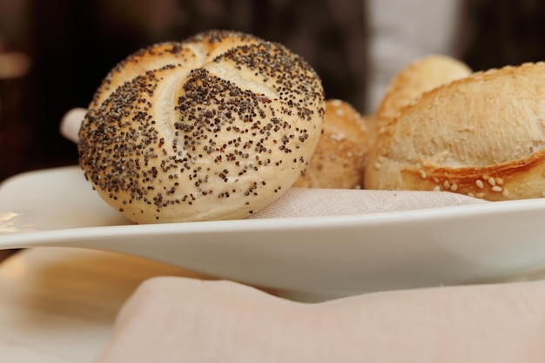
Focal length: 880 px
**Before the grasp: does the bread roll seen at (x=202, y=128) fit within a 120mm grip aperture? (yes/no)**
yes

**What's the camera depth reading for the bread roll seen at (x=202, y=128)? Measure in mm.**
316mm

